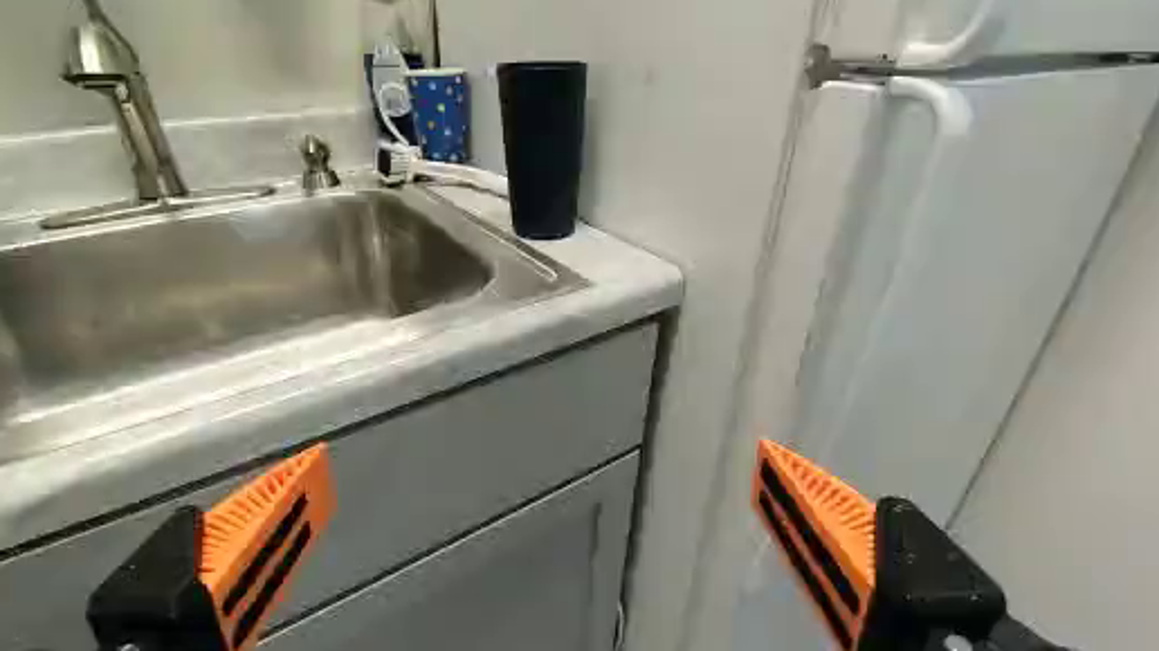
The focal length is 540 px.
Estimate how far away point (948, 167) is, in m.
0.321
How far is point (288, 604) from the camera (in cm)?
40.9
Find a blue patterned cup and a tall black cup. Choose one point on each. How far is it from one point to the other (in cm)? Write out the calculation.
Blue patterned cup: at (443, 113), depth ≈ 74.4 cm
Tall black cup: at (540, 147), depth ≈ 51.4 cm
Offset across the image ≈ 18.5 cm
Depth offset = 74.4 - 51.4 = 23.0 cm
Total distance = √(offset across the image² + depth offset²) = √(18.5² + 23.0²) = 29.5 cm
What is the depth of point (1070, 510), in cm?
86.6
